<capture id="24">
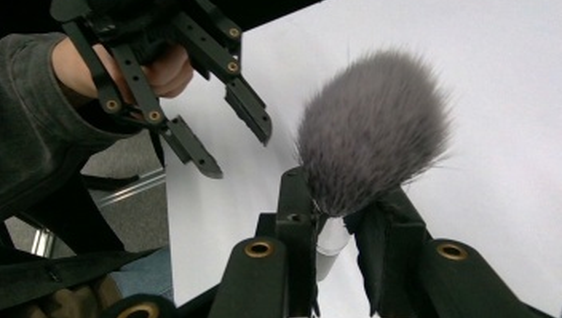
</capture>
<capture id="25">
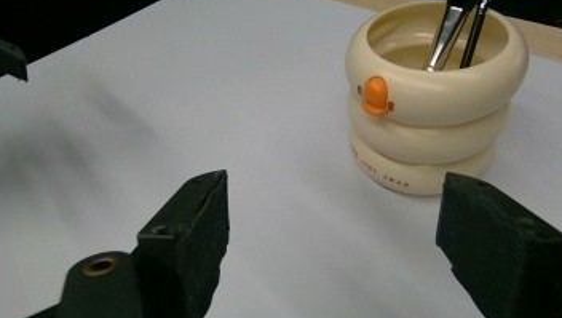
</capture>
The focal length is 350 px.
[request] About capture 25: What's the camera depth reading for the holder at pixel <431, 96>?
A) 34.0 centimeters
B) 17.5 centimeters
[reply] B) 17.5 centimeters
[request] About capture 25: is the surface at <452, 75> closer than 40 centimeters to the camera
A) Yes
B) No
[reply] A) Yes
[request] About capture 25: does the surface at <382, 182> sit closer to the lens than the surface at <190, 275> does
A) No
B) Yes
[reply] A) No
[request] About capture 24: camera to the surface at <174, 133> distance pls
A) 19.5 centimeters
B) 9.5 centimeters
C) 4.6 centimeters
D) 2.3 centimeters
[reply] A) 19.5 centimeters
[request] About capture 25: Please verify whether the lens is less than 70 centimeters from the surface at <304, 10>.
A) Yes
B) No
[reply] A) Yes
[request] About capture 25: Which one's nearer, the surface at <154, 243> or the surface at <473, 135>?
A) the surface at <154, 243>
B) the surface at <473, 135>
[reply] A) the surface at <154, 243>
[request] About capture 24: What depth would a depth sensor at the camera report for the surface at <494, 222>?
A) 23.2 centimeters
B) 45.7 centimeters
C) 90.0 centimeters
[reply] A) 23.2 centimeters
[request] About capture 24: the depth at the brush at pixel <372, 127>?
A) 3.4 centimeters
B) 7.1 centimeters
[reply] B) 7.1 centimeters
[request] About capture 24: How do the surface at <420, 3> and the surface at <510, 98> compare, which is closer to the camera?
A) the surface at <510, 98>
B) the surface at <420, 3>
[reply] A) the surface at <510, 98>
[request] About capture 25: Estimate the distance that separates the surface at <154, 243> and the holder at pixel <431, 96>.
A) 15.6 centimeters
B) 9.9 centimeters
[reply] A) 15.6 centimeters
